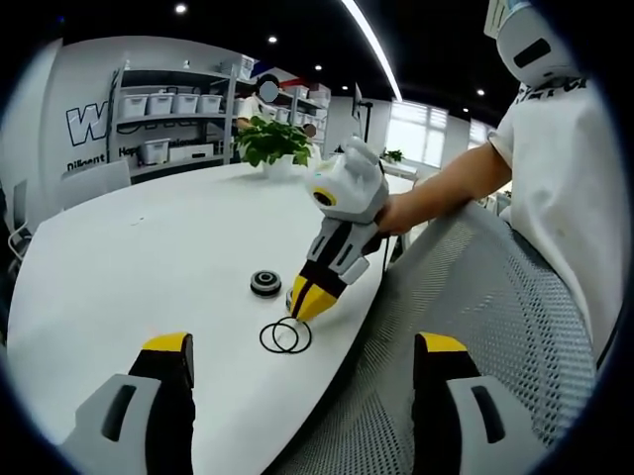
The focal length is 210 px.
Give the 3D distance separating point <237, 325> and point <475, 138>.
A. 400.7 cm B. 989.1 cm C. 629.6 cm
C
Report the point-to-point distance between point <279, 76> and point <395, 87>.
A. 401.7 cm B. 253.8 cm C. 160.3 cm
B
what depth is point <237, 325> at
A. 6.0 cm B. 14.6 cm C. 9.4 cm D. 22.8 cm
D
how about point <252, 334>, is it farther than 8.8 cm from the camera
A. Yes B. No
A
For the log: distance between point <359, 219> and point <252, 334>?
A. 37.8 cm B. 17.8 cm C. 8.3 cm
B
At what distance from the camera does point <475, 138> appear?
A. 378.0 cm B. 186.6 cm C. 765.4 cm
A
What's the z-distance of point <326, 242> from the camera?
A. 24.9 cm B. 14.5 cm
A
